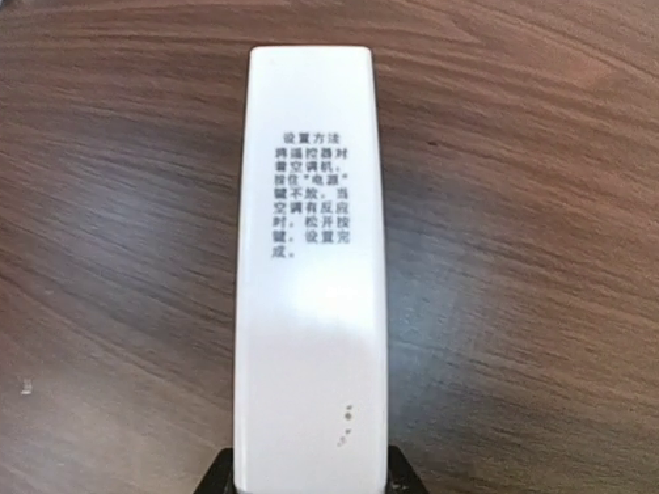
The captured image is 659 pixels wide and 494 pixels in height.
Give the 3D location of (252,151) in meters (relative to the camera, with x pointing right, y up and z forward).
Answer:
(-0.016, 0.020, 0.089)

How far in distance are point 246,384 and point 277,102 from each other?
0.06m

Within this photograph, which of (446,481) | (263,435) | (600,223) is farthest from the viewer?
(600,223)

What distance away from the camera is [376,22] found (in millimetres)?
168

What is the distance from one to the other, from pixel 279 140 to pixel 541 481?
0.13m

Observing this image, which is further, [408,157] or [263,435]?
[408,157]

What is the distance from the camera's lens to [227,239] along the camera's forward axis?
0.14m

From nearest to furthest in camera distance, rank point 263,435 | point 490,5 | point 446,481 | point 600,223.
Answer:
1. point 263,435
2. point 446,481
3. point 600,223
4. point 490,5

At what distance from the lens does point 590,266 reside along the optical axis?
13.8cm

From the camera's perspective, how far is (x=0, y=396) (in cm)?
13.0

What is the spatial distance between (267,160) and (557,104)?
12.9cm

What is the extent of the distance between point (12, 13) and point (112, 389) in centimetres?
22.1

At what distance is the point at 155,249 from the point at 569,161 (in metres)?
0.15

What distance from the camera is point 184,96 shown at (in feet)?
0.53

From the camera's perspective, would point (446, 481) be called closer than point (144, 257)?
Yes

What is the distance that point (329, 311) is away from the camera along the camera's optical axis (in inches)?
3.22

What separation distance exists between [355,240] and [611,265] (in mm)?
109

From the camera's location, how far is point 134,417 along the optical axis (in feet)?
0.42

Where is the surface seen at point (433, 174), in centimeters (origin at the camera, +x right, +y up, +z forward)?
(3.6, 2.4, 14.8)

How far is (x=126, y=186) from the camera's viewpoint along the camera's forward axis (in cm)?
15.1

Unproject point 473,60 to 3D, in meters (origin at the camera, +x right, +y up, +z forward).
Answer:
(0.059, 0.074, 0.161)

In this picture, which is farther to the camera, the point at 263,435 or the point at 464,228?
the point at 464,228

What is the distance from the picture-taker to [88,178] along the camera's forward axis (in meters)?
0.15
